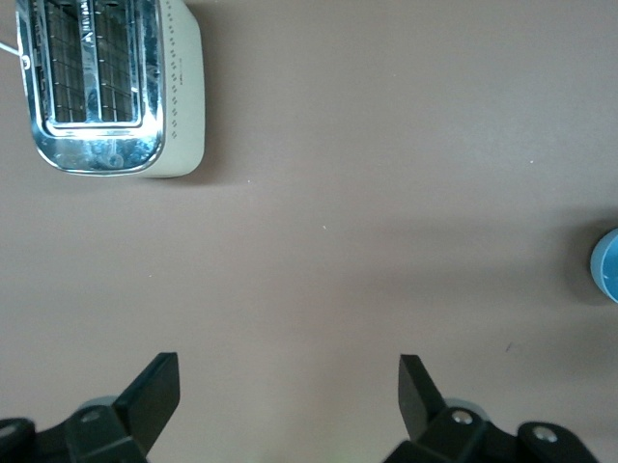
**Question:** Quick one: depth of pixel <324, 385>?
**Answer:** 25.1 in

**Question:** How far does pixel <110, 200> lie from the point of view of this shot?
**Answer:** 23.6 in

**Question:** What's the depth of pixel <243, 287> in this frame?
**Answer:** 24.2 in

